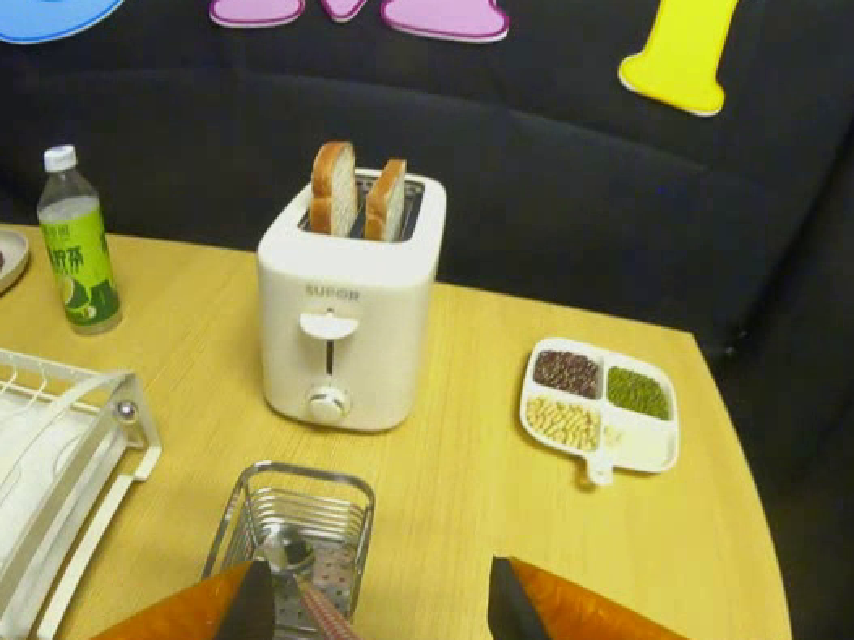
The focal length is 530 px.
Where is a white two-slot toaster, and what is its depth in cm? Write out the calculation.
Position in the image: (344, 281)
Edges: (259, 282), (428, 309)
Size in the image = √((428 − 259)² + (309 − 282)²) = 171 px
Actual size ≈ 11.3 cm
Distance from the camera = focal length × actual size ÷ size in the image = 530 × 11.3 ÷ 171 = 35.0 cm
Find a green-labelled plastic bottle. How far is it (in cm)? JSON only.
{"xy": [70, 204], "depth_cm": 37.8}
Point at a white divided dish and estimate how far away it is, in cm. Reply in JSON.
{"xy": [616, 439], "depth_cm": 40.1}
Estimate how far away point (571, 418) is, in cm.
41.5
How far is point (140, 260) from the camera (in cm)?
58.1
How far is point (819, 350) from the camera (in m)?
0.62
